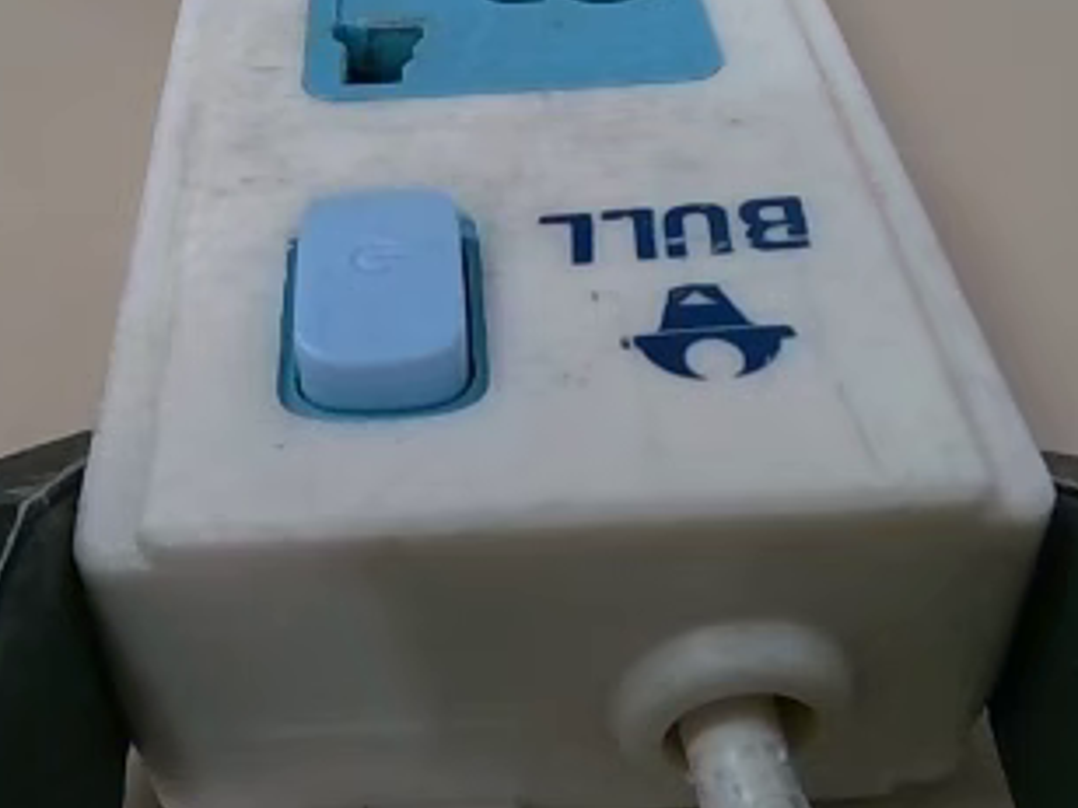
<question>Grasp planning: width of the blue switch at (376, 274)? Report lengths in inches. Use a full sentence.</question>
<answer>Edge to edge, the blue switch at (376, 274) spans 0.4 inches.</answer>
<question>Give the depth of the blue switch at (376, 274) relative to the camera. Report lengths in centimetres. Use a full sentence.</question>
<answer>The blue switch at (376, 274) lies at roughly 8.5 centimetres from the camera.</answer>
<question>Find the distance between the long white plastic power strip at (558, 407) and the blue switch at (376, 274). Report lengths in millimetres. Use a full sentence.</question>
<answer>The 3D distance between the long white plastic power strip at (558, 407) and the blue switch at (376, 274) comes to 14 millimetres.</answer>
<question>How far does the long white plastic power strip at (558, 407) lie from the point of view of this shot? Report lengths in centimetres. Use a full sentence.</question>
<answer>The camera sees the long white plastic power strip at (558, 407) at a depth of 8.1 centimetres.</answer>
